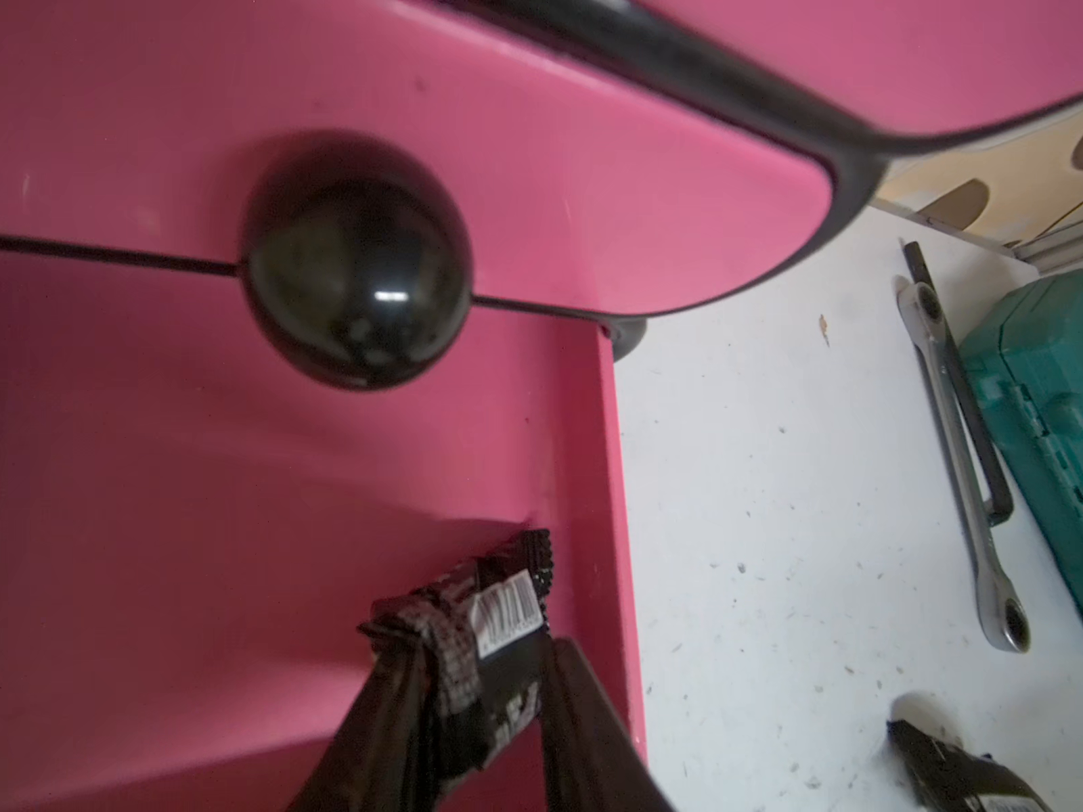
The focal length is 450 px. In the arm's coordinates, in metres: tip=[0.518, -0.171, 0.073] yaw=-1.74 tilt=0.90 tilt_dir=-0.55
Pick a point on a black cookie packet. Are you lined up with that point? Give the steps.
Black cookie packet: pixel (502, 610)
Going straight down, the gripper lands at: (470, 654)
Gap right in the image: about 0.012 m
Gap up in the image: about 0.008 m
Image right, in the arm's axes = (cos(yaw), sin(yaw)) = (cos(-1.74), sin(-1.74)) = (-0.168, -0.986)
Image up, in the arm's axes = (-sin(yaw), cos(yaw)) = (0.986, -0.168)
Move = gap right * image right + gap up * image up = 0.012 * (-0.168, -0.986) + 0.008 * (0.986, -0.168) = (0.006, -0.013) m
New position = tip + move = (0.518, -0.171) + (0.006, -0.013) = (0.524, -0.184) m
Distance to move = sqrt(0.006^2 + (-0.013)^2) = 0.014 m
Lined up (within 0.02 m)? 0.014 < 0.02, so yes
